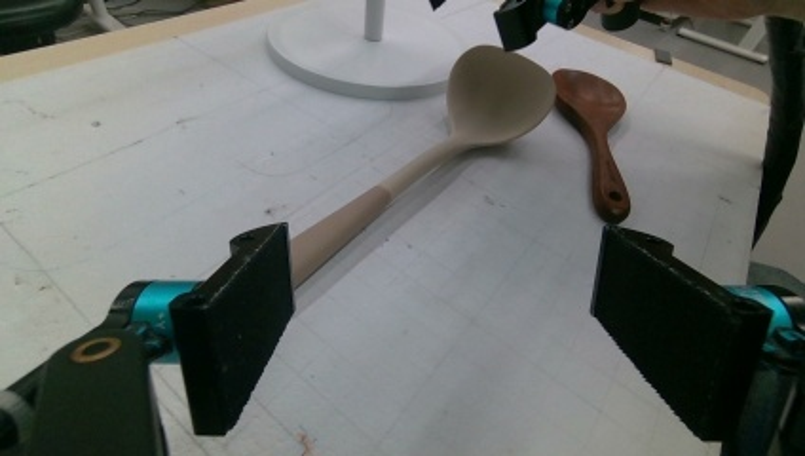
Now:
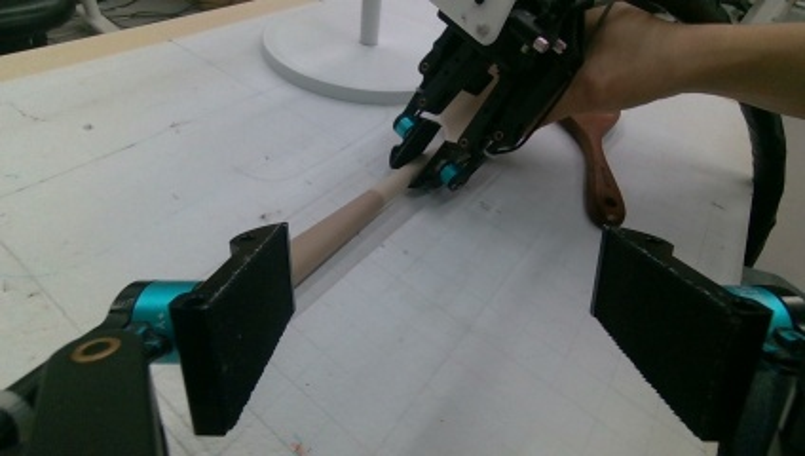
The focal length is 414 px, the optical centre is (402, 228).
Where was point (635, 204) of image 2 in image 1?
[640, 197]
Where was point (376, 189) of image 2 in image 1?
[382, 184]
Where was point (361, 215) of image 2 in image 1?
[366, 209]
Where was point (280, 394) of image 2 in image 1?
[285, 385]
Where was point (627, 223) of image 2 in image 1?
[632, 217]
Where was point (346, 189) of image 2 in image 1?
[351, 183]
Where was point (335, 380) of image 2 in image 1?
[340, 373]
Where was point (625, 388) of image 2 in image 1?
[629, 381]
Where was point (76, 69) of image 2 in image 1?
[84, 67]
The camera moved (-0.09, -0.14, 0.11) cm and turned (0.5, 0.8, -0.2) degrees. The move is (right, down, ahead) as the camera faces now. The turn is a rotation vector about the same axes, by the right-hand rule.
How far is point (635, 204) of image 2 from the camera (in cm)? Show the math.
Match in image 1: (640, 197)
Lens distortion: small
Without the rotation = (640, 197) rotated by (-0.5, -0.8, 0.2) degrees = (632, 202)
Shift in x = 632 - 635 = -3 px, too small to triangulate
Depth by eye: about 31.4 cm
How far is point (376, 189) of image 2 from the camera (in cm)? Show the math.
Match in image 1: (382, 184)
Lens distortion: small
Without the rotation = (382, 184) rotated by (-0.5, -0.8, 0.2) degrees = (376, 188)
Shift in y = 188 - 189 = -1 px, too small to triangulate
Depth by eye: about 25.6 cm
